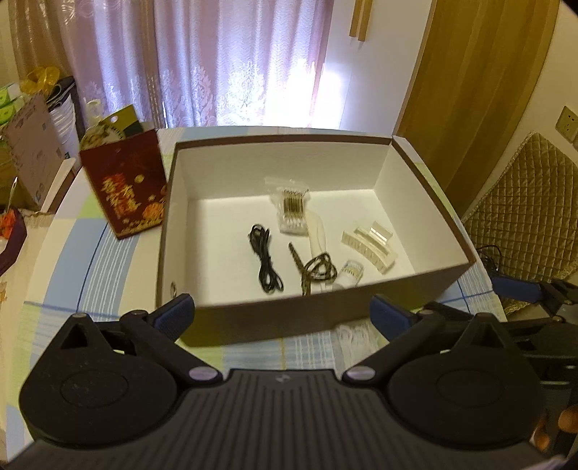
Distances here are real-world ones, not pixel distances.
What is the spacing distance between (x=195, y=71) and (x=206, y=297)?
126.8 cm

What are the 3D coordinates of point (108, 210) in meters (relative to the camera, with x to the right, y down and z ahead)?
(-0.235, -0.028, 0.309)

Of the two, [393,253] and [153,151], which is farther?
[393,253]

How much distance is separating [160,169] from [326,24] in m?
1.208

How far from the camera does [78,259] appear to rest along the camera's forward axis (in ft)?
1.083

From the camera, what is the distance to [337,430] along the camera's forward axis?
42mm

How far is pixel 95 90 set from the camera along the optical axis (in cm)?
105.9

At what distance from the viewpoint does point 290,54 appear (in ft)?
3.744

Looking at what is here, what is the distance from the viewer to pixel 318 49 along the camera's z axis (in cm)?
112.3

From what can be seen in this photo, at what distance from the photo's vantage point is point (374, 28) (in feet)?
2.083

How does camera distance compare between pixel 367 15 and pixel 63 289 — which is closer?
pixel 63 289

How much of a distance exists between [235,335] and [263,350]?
0.048 m

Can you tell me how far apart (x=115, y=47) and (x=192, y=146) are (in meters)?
1.183

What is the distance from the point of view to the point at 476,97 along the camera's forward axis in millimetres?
536

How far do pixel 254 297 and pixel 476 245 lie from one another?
0.857 metres

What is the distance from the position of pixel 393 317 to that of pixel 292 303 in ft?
0.389

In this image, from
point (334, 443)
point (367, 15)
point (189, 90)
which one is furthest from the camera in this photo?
point (189, 90)

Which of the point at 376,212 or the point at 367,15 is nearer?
the point at 376,212

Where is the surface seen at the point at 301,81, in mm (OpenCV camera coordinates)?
(103, -792, 1275)

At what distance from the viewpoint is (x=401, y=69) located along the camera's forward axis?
21.73 inches

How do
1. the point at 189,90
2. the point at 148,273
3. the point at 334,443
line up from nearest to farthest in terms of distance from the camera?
the point at 334,443
the point at 148,273
the point at 189,90

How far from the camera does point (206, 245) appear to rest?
14.71 inches

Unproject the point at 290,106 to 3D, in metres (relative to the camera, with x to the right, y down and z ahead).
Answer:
(0.044, -0.698, 1.395)
